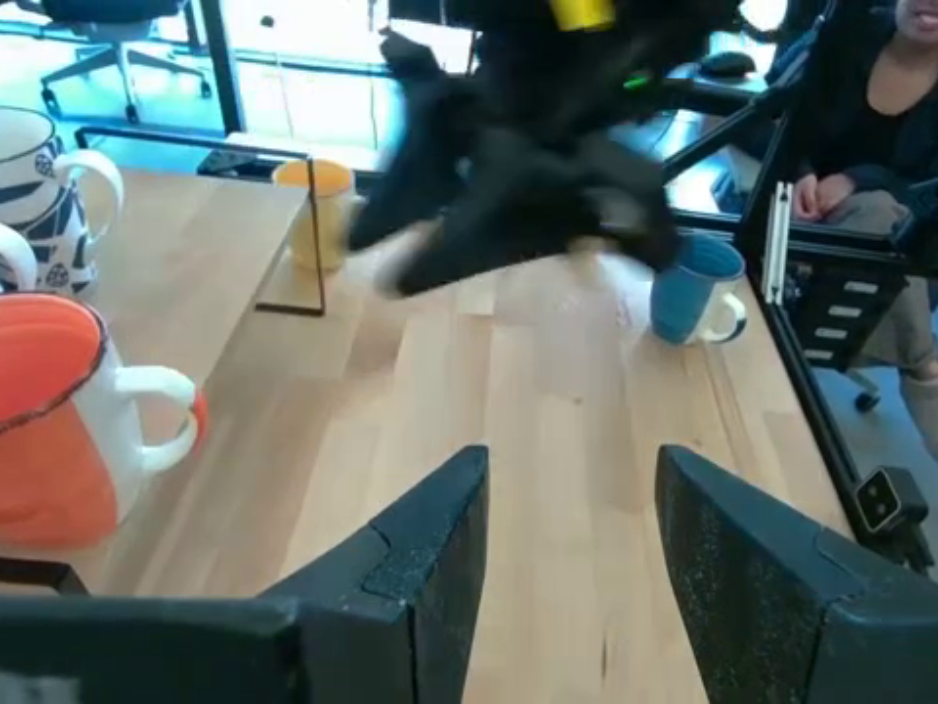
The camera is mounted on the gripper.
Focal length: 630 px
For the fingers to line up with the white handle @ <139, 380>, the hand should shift eighteen centimetres to the left.
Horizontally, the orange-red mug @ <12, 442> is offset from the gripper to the left.
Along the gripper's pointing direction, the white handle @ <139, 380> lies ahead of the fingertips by sixteen centimetres.
